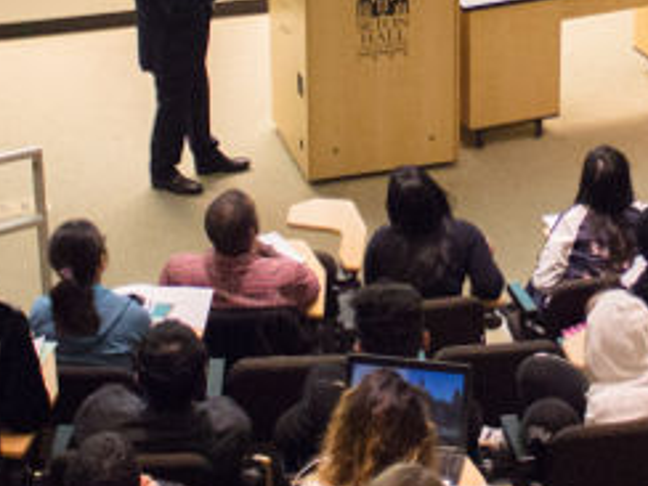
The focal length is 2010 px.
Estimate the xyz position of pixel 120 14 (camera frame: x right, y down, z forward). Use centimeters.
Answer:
(-110, -125, 1121)

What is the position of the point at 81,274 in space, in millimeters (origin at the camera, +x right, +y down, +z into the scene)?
(-682, 90, 5837)

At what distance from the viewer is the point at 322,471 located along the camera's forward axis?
449 cm

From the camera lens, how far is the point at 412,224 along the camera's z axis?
21.1ft

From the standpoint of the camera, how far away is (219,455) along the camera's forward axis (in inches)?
202

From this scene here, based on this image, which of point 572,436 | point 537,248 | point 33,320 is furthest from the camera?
point 537,248

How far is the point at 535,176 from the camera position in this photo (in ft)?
30.3

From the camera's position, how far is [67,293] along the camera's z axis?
5.73 m

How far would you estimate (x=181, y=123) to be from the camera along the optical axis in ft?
29.7

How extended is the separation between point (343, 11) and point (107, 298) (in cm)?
334

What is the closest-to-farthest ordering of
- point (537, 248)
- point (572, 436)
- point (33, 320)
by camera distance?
point (572, 436)
point (33, 320)
point (537, 248)

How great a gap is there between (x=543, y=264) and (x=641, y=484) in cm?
170

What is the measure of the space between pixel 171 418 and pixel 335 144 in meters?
4.16

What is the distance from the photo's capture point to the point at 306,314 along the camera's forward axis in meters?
6.40

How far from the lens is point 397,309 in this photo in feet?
17.6

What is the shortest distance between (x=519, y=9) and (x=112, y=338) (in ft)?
13.4

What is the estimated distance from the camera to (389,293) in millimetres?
5344

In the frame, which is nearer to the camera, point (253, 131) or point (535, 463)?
point (535, 463)

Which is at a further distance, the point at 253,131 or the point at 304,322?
the point at 253,131

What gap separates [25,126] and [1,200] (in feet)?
3.02

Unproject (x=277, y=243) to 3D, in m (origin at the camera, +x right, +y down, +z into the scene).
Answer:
(-0.15, 0.00, 6.81)

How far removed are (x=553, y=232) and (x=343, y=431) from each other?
2.33 metres

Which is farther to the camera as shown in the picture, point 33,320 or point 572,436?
point 33,320
